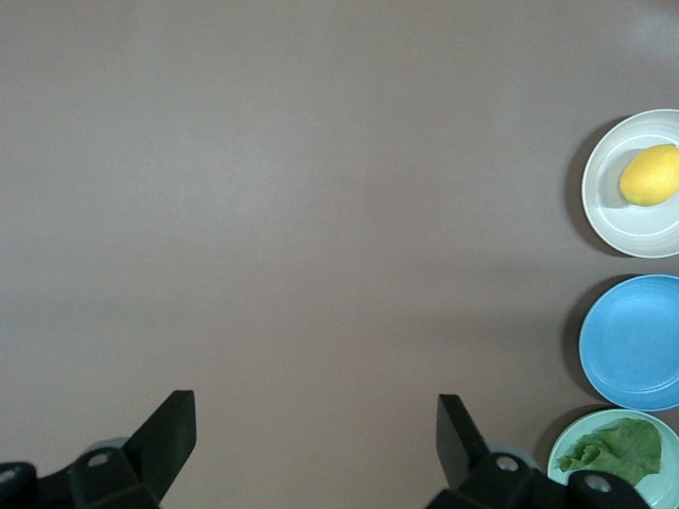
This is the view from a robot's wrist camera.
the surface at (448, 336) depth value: 606mm
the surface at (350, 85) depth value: 577mm
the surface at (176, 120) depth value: 593mm
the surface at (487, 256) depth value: 591mm
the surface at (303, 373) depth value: 622mm
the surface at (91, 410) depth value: 645mm
